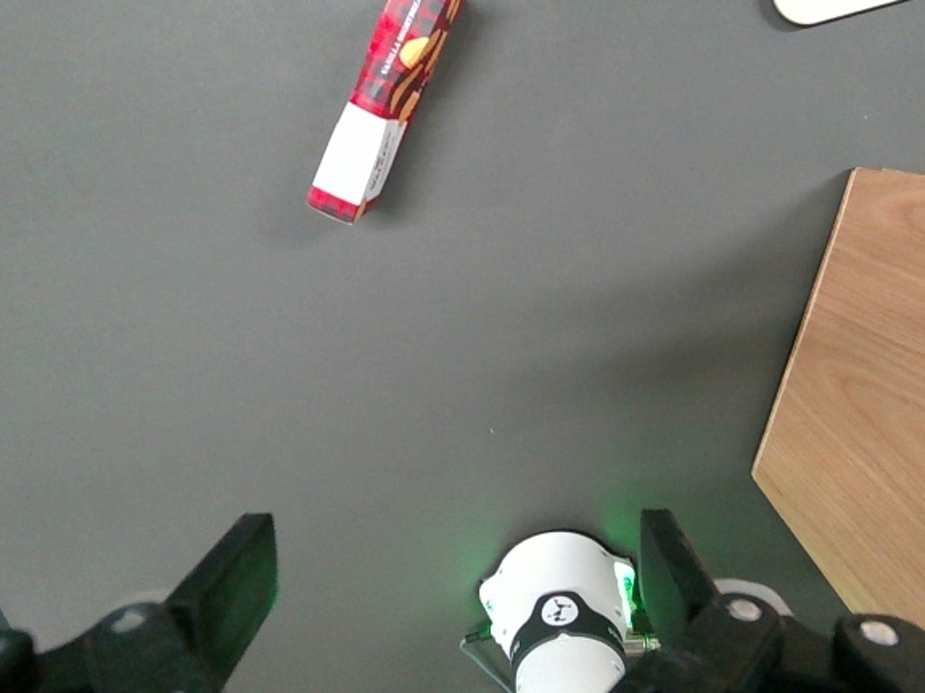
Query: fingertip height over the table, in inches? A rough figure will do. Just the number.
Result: 19
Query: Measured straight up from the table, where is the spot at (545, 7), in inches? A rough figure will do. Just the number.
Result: 0
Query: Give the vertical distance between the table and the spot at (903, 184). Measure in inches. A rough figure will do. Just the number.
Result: 3
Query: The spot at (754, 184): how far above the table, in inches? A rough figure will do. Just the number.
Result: 0
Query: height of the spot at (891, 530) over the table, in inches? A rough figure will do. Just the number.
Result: 8
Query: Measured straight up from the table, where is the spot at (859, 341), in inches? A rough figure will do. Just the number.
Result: 4
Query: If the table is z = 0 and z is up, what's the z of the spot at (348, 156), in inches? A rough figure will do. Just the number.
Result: 4
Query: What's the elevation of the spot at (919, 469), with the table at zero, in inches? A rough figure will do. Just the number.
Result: 9
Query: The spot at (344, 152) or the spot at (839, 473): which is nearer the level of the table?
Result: spot at (344, 152)
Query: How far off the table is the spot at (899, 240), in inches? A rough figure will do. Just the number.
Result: 4
